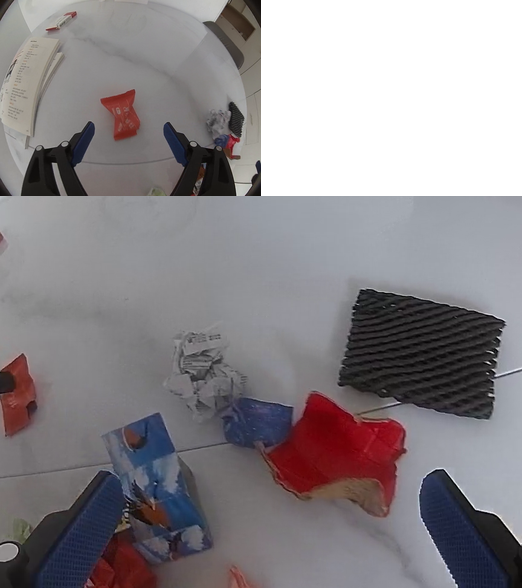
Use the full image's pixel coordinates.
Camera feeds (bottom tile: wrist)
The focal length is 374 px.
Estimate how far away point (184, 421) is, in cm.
29.2
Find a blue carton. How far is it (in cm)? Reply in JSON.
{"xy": [161, 487], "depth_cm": 23.0}
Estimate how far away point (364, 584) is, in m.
0.21
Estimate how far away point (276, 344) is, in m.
0.32
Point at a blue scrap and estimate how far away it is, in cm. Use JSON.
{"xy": [256, 420], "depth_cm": 24.5}
